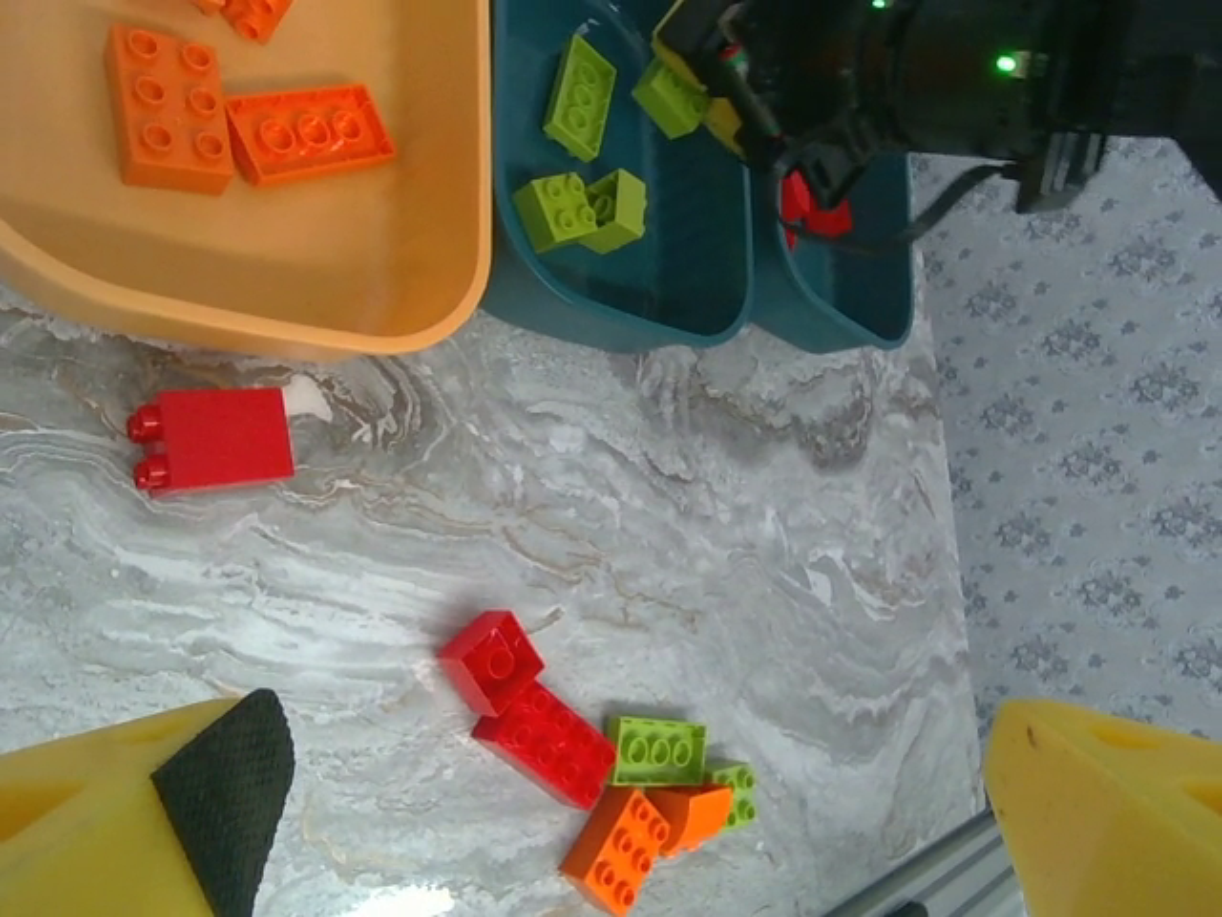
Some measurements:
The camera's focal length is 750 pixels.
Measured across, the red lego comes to 3.2 cm.
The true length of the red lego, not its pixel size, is 4.8 cm.
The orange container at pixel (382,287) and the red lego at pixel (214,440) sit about 10.2 cm from each other.
